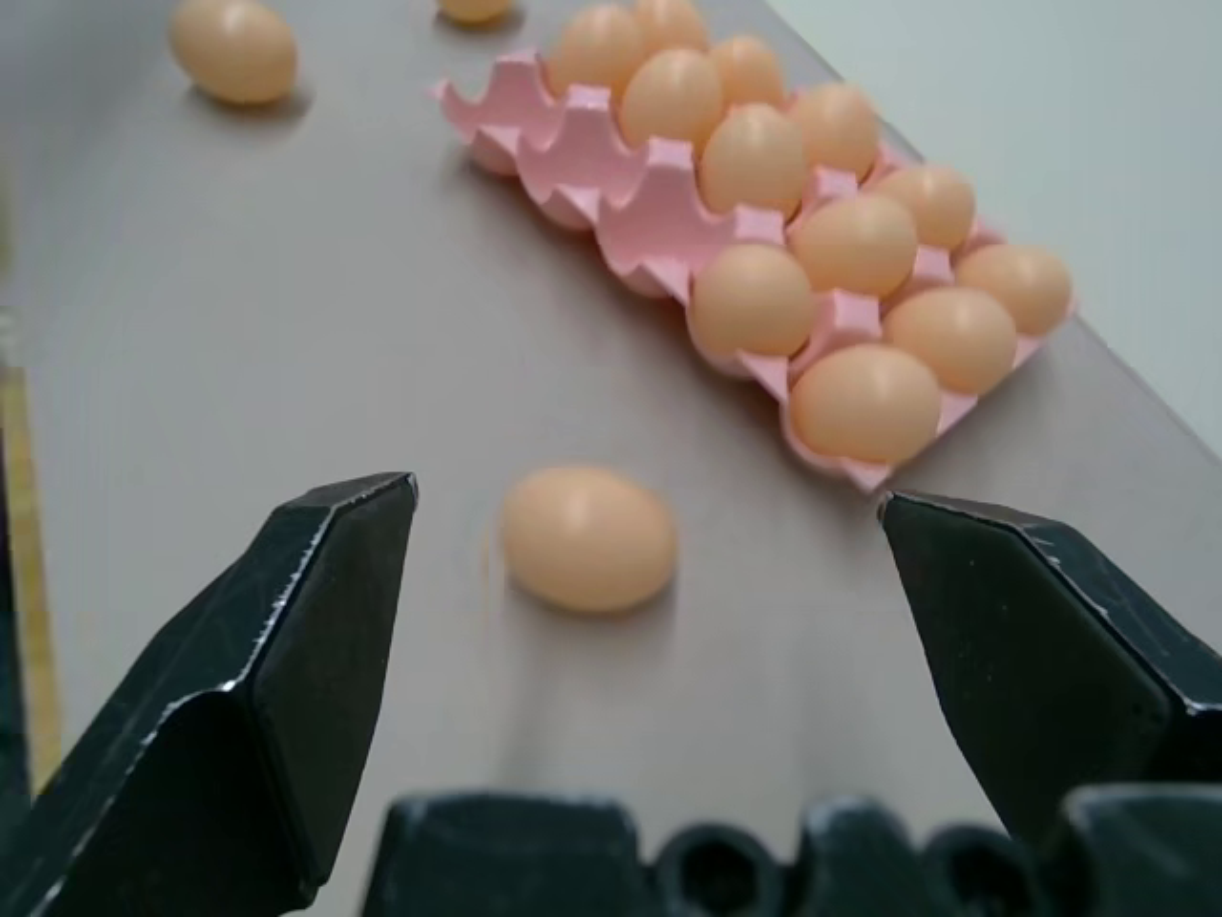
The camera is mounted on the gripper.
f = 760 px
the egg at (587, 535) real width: 0.05 meters
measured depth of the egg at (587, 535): 0.19 meters
